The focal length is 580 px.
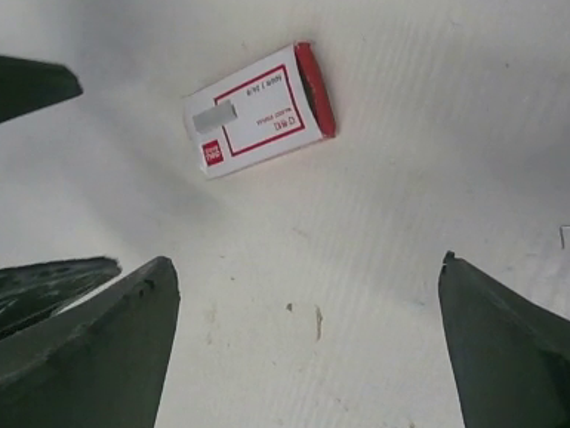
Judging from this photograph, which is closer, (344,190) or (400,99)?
(400,99)

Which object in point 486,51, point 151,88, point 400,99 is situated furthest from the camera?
point 151,88

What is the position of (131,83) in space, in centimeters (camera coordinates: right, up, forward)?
(-8.0, 6.8, 30.2)

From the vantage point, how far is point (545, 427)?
83 millimetres

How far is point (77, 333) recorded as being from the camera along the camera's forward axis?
0.305 feet

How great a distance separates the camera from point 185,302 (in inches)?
12.12

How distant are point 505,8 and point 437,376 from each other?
137 millimetres

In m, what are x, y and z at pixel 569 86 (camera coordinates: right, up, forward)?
(0.088, 0.040, 0.173)

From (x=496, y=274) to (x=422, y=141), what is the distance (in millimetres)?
54

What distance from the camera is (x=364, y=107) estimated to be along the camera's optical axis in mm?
219

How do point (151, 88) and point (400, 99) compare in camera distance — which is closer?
point (400, 99)

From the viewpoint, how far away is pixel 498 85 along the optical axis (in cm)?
18.7

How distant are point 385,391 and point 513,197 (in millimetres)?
99

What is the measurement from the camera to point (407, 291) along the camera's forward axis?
0.223m

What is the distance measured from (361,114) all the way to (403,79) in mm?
22

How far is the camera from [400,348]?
0.230 meters

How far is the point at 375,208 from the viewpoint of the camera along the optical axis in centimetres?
22.5

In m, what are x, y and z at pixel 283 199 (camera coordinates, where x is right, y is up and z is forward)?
(0.000, 0.007, 0.253)

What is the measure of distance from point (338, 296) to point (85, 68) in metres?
0.194

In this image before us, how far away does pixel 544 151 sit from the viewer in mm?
182

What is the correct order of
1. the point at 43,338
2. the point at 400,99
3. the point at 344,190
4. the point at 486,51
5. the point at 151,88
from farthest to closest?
the point at 151,88, the point at 344,190, the point at 400,99, the point at 486,51, the point at 43,338

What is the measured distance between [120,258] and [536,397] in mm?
284

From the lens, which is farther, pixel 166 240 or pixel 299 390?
pixel 166 240
